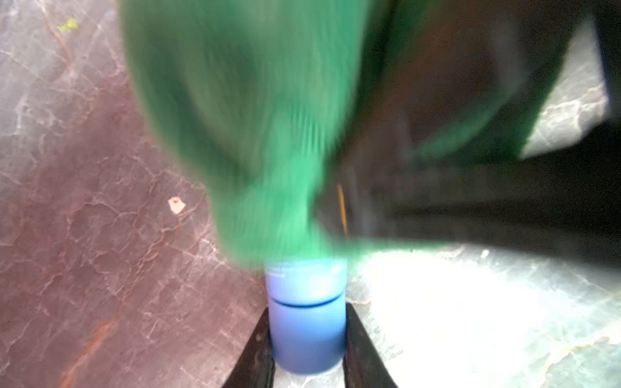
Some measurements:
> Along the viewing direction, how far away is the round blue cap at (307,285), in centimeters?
Approx. 6.9 cm.
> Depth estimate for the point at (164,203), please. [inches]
Approx. 3.8 in.
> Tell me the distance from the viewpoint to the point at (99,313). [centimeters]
Approx. 10.3 cm.
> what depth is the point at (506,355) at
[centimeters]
Approx. 9.8 cm.
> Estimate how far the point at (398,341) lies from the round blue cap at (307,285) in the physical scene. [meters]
Approx. 0.063 m.
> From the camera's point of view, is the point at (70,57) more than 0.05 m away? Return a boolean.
True
